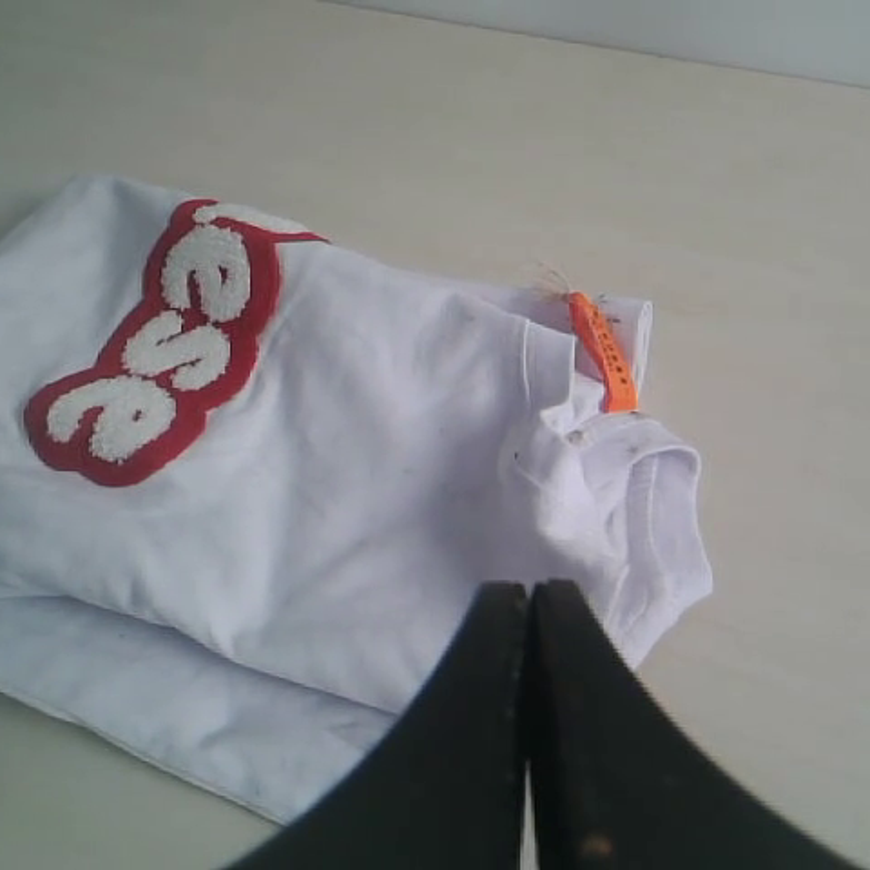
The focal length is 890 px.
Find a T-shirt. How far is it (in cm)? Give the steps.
Pixel: (365, 472)
Endpoints: (241, 804), (372, 259)
Size in pixels = √((372 - 241)² + (804 - 259)²) = 561 px
Physical size ≈ 20.1 cm
Depth = focal length × physical size / size in pixels = 890 × 20.1 / 561 = 31.9 cm
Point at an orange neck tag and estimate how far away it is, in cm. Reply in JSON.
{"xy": [608, 354], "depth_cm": 35.2}
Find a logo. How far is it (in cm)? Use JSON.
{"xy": [154, 347], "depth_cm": 36.4}
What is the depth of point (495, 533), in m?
0.30
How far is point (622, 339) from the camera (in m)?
0.36
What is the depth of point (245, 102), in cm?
53.4
